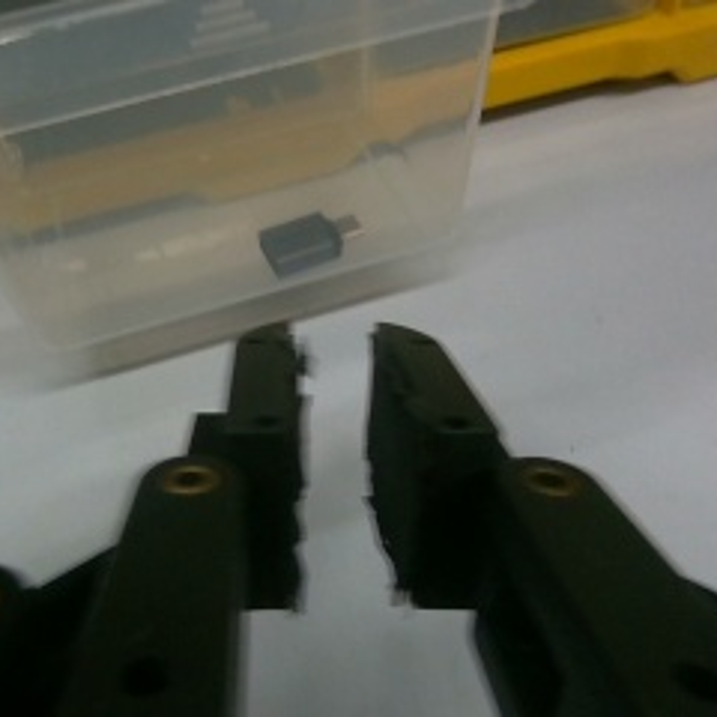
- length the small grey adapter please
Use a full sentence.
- At its longest, the small grey adapter measures roughly 25 millimeters.
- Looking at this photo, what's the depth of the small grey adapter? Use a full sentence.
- The small grey adapter sits 164 millimeters from the camera.
